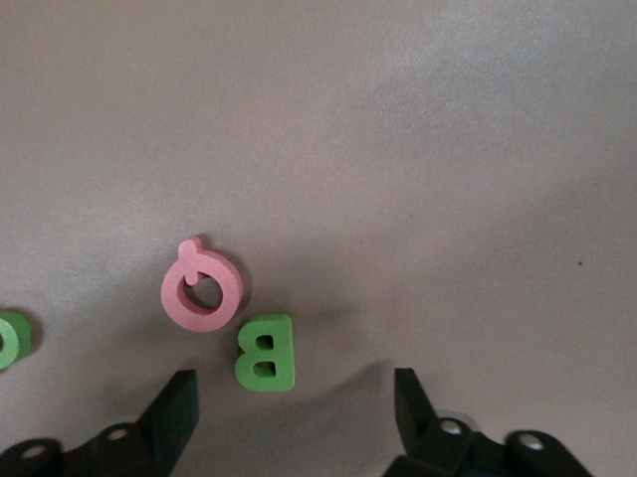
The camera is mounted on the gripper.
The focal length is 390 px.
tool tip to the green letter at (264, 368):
1.4 cm
